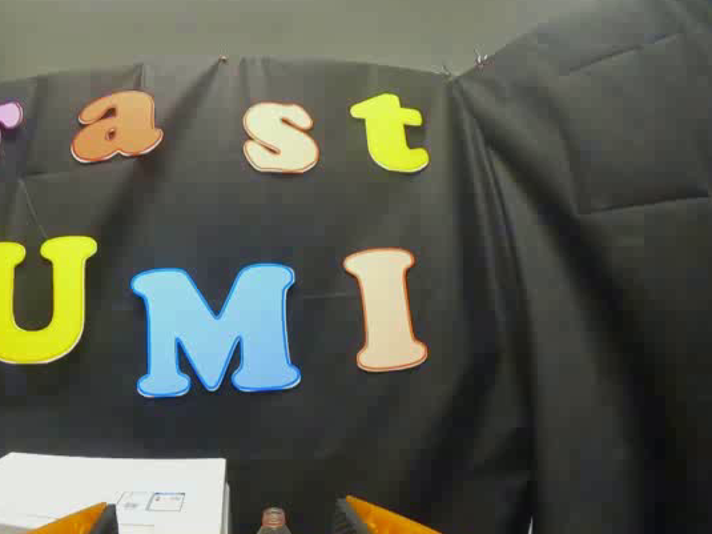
the surface at (x=306, y=19) z-depth (centimeters) = 193.1
depth order the surface at (x=414, y=450) vs the surface at (x=511, y=127) - farther = surface at (x=511, y=127)
distant one of the surface at (x=61, y=328), the surface at (x=580, y=278) = surface at (x=580, y=278)
measured depth of the surface at (x=254, y=425) (centimeters) = 80.0
depth of the surface at (x=285, y=352) (centimeters) = 86.1
measured distance the surface at (x=306, y=19) to the surface at (x=414, y=450) (centimeters) = 224.6
